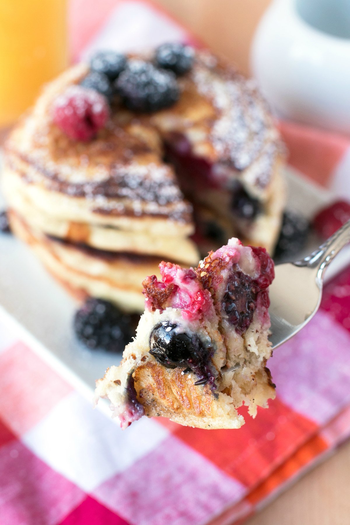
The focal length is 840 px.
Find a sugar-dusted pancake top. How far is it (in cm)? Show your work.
Location: (141, 139)
Edges: (8, 160), (273, 125)
Size in pixels = √((273 - 8)² + (160 - 125)²) = 267 px
Physical size ≈ 10.2 cm
Distance from the camera = focal length · physical size / size in pixels = 840 · 10.2 / 267 = 32.1 cm
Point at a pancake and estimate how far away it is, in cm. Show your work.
Location: (198, 344)
Edges: (124, 428), (263, 250)
Size in pixels = √((263 - 124)² + (428 - 250)²) = 226 px
Physical size ≈ 5.5 cm
Distance from the camera = focal length · physical size / size in pixels = 840 · 5.5 / 226 = 20.4 cm
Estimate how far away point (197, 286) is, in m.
0.20
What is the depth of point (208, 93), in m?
0.34
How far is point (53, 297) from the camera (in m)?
0.31
